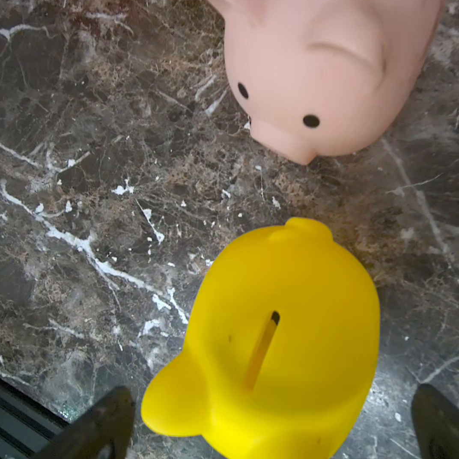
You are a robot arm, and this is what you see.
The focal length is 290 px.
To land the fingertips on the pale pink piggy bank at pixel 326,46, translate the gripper 2 cm right, 10 cm up and 6 cm forward.
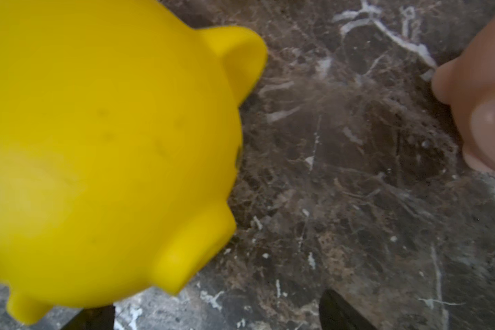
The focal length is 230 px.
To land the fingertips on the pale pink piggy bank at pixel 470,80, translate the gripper 13 cm right, 8 cm up and 7 cm forward.
